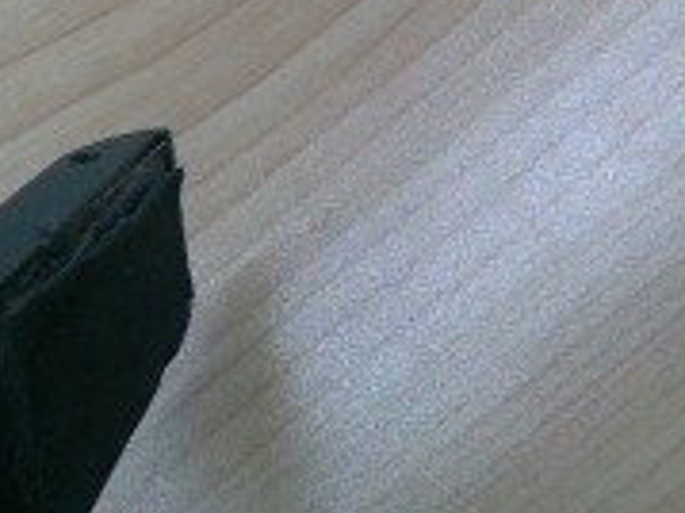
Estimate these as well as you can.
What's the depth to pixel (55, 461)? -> Roughly 7.6 cm.
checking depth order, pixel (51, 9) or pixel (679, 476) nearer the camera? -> Pixel (679, 476) is nearer.
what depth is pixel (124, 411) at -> That's 8.9 cm.
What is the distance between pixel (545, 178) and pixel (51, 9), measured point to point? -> Looks like 8.5 cm.
